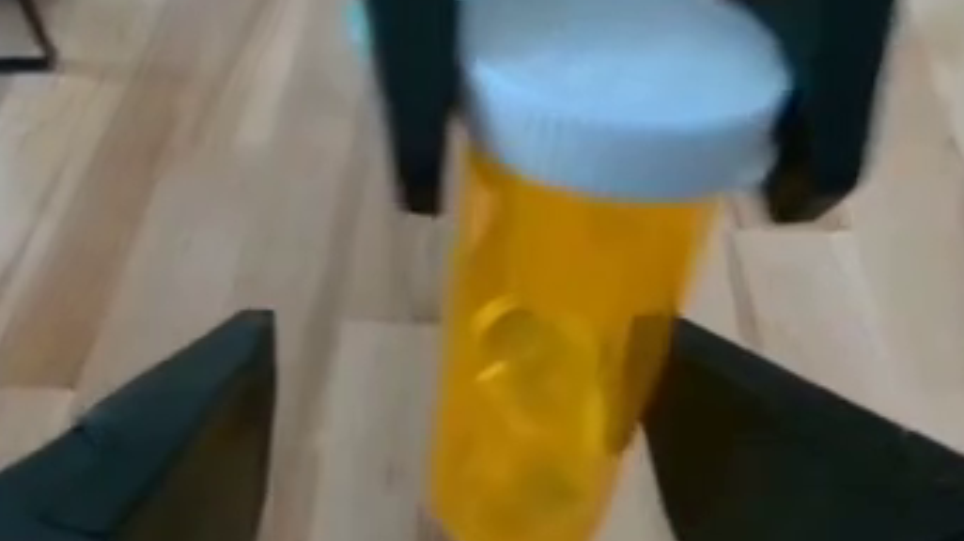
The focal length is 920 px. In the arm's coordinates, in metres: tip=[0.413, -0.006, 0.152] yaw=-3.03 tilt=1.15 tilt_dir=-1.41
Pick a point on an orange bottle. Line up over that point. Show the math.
Orange bottle: pixel (570, 319)
Where the gripper would land: (477, 358)
Offset right in the picture: about 0.009 m
Offset up in the picture: about -0.011 m (measured parallel to the ground, though from here the point appears above the landing spot)
Picture right, in the arm's axes = (cos(yaw), sin(yaw)) = (cos(-3.03), sin(-3.03)) = (-0.994, -0.111)
Picture up, in the arm's axes = (-sin(yaw), cos(yaw)) = (0.111, -0.994)
Move = offset right * picture right + offset up * picture up = 0.009 * (-0.994, -0.111) + (-0.011) * (0.111, -0.994) = (-0.010, 0.010) m
Target = tip + move = (0.413, -0.006) + (-0.010, 0.010) = (0.403, 0.004) m
Length of the move = sqrt((-0.010)^2 + 0.010^2) = 0.014 m
Already lined up (within 0.02 m)? 0.014 < 0.02, so yes
